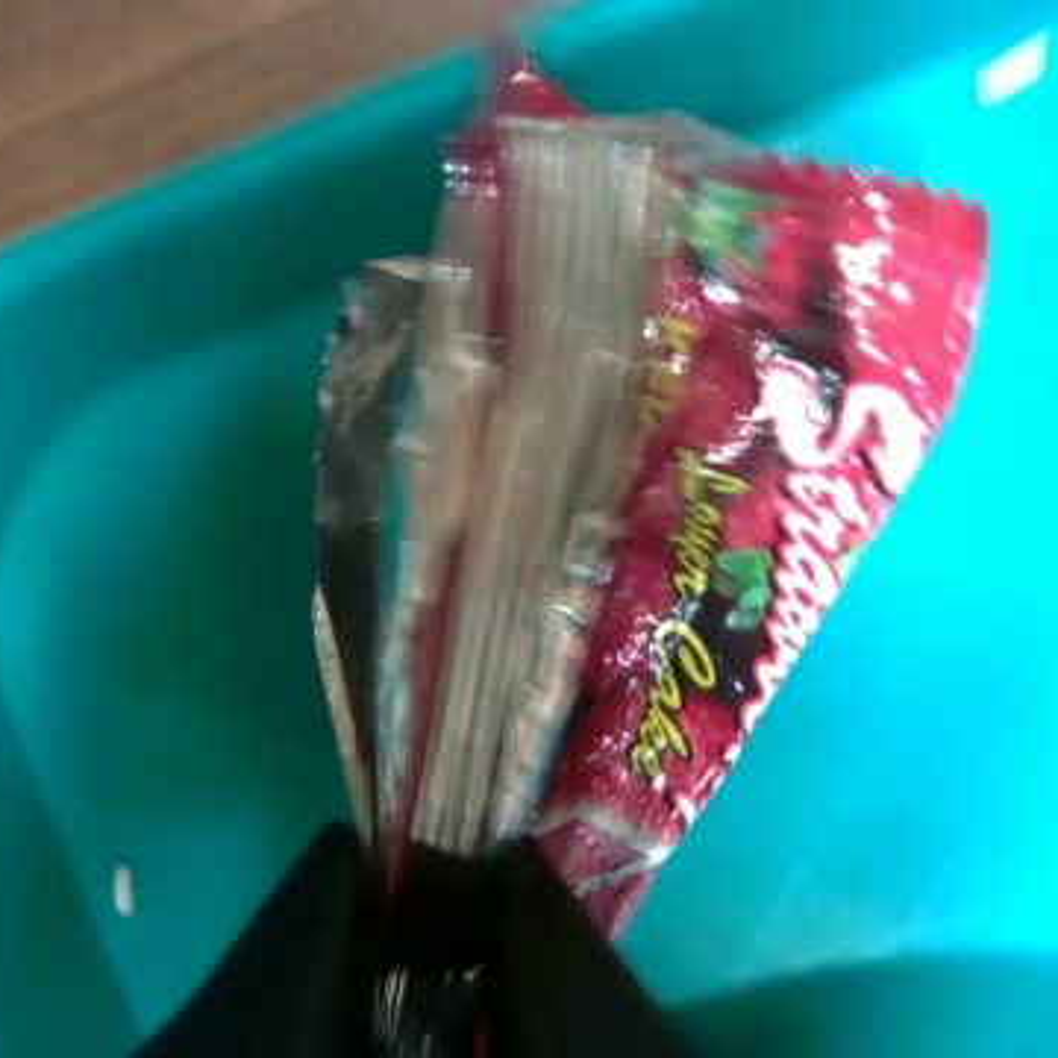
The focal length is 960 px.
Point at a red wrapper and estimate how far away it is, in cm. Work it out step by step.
Position in the image: (821, 304)
Opposite edges: (700, 809), (851, 171)
Size in pixels = √((851 - 700)² + (809 - 171)²) = 656 px
Actual size ≈ 5.3 cm
Distance from the camera = focal length · actual size / size in pixels = 960 · 5.3 / 656 = 7.8 cm
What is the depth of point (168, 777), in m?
0.117
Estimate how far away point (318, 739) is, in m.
0.113
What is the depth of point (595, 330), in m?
0.071
